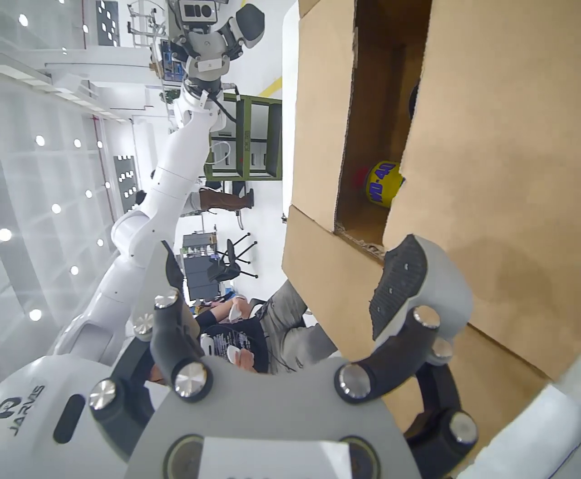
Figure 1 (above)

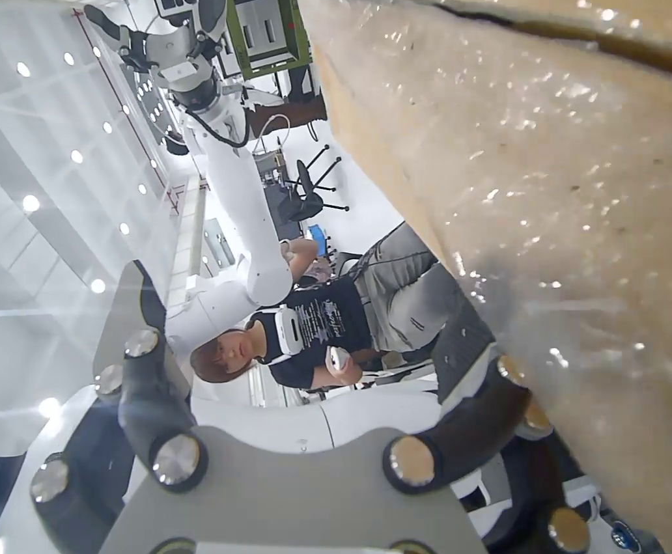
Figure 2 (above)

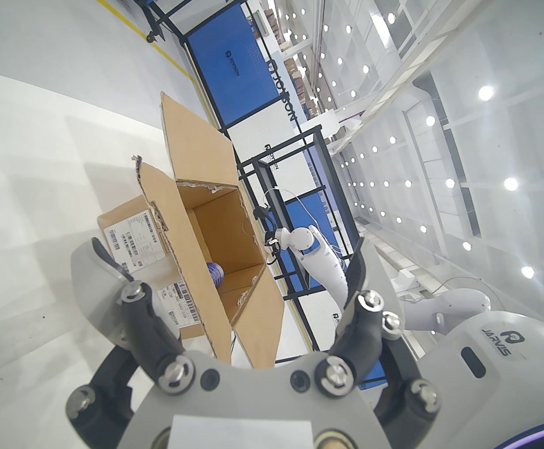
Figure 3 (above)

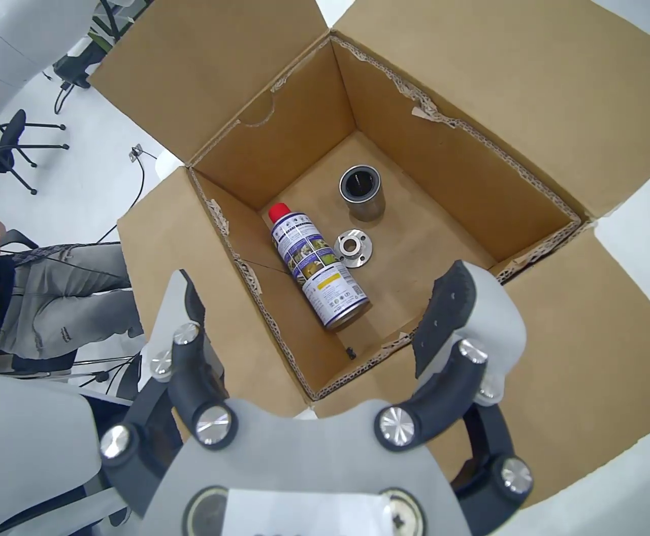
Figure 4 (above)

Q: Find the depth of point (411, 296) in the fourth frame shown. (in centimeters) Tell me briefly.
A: Maybe 32.1 centimeters.
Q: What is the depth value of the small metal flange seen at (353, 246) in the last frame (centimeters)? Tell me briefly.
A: Roughly 36.1 centimeters.
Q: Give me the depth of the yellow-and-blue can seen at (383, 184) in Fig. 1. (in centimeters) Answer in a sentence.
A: I'd estimate 28.5 centimeters.
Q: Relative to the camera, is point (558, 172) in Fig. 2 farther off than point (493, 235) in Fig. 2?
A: no
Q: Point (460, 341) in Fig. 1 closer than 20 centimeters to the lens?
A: yes
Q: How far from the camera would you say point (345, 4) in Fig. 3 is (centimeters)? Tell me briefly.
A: 403.7 centimeters, roughly.
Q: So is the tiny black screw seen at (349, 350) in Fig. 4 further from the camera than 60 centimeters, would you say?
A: no
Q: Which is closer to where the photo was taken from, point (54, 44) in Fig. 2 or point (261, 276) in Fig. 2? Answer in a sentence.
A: Point (261, 276) in Fig. 2 is nearer.
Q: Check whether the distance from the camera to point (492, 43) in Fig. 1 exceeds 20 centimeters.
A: no
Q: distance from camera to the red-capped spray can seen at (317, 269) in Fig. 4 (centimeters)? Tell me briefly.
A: Roughly 30.4 centimeters from the viewpoint.
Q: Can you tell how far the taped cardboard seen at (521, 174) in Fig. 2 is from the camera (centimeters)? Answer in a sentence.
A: It's about 8.4 centimeters away.
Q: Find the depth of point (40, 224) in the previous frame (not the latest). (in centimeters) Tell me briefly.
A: Roughly 23.6 centimeters.
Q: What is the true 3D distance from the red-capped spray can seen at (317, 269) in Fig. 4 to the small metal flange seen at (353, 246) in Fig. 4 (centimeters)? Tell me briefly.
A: Estimated: 8.4 centimeters.
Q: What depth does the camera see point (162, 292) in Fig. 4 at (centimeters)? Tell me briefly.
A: Somewhere near 24.8 centimeters.
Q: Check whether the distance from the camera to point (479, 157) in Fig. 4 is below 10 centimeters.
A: no
